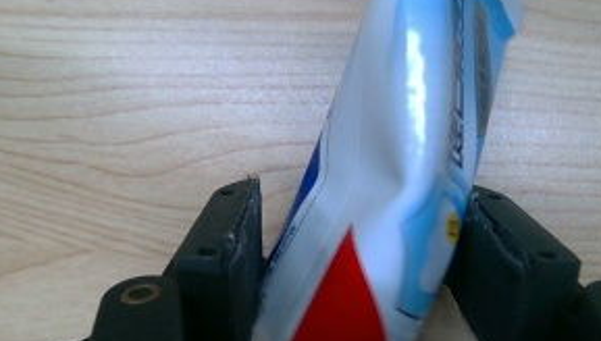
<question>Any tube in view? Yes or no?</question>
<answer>yes</answer>
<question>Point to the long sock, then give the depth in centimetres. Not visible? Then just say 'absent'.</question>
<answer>absent</answer>
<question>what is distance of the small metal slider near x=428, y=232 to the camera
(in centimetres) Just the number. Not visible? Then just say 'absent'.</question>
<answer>absent</answer>
